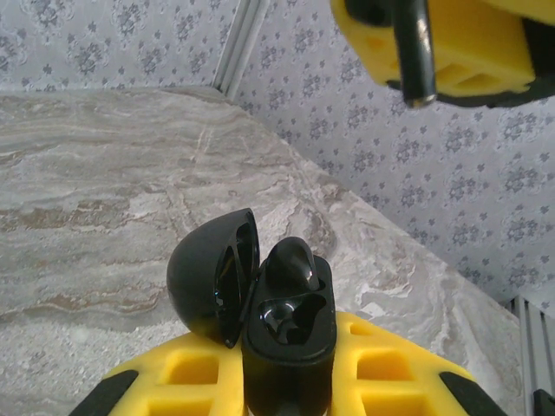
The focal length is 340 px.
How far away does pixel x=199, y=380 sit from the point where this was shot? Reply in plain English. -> From the lens, pixel x=199, y=380 is about 69 millimetres away.
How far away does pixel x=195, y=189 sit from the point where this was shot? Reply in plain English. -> From the lens, pixel x=195, y=189 is about 438 millimetres away.
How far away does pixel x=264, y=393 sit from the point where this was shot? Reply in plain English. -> From the lens, pixel x=264, y=393 is about 65 millimetres away.
